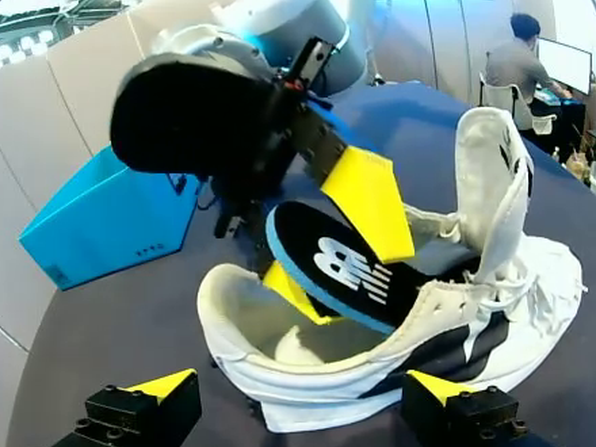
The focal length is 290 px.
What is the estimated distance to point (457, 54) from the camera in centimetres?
163.1

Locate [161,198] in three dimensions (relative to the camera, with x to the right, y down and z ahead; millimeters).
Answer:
(-186, -39, 363)

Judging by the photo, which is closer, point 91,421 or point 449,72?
point 91,421

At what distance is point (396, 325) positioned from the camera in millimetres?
110

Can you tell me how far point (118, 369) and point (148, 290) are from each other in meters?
0.114

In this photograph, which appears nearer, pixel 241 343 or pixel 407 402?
pixel 407 402

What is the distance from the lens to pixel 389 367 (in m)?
0.118

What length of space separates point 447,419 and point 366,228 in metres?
0.070

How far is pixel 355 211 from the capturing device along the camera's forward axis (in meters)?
0.102

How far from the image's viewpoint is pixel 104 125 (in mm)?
1991

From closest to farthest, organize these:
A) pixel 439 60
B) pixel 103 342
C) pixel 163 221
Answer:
pixel 103 342 → pixel 163 221 → pixel 439 60

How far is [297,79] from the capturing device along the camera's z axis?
0.431ft

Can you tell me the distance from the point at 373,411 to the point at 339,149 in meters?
0.162

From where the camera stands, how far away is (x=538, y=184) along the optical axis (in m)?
0.308

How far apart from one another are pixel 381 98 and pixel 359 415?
779 mm

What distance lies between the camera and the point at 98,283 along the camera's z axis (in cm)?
37.9

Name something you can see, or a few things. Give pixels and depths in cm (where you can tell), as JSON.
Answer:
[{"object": "tongue", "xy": [496, 165]}, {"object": "shoe", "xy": [320, 367], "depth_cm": 12.4}, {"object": "dark insole", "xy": [342, 272]}]

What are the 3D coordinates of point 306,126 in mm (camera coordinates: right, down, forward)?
(4, -45, 127)
